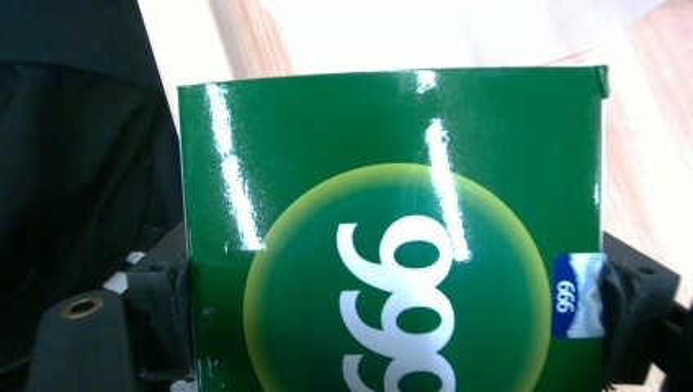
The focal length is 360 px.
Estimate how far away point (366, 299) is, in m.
0.068
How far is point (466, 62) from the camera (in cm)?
18.6
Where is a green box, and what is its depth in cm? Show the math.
Position in the image: (393, 190)
Opposite edges: (187, 229), (600, 229)
Apparent size = 600 - 187 = 413 px
Actual size: about 8.0 cm
Depth = focal length * actual size / apparent size = 360 * 8.0 / 413 = 7.0 cm
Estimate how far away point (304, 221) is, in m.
0.068
